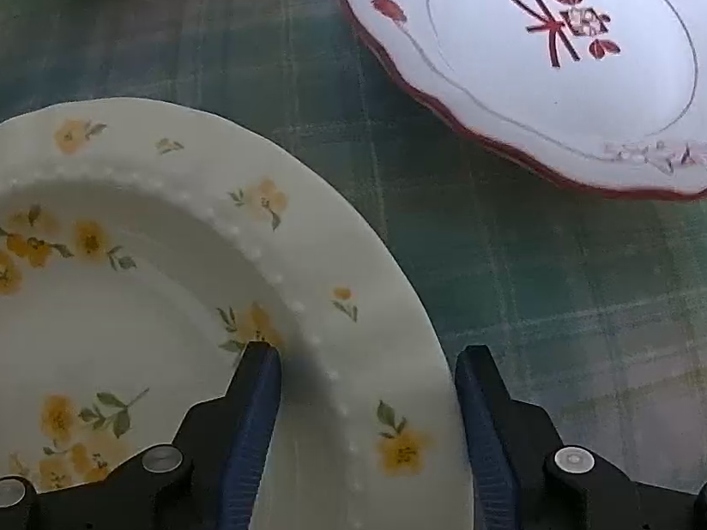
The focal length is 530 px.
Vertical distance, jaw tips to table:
16 mm
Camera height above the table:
149 mm
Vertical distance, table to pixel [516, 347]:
0 mm
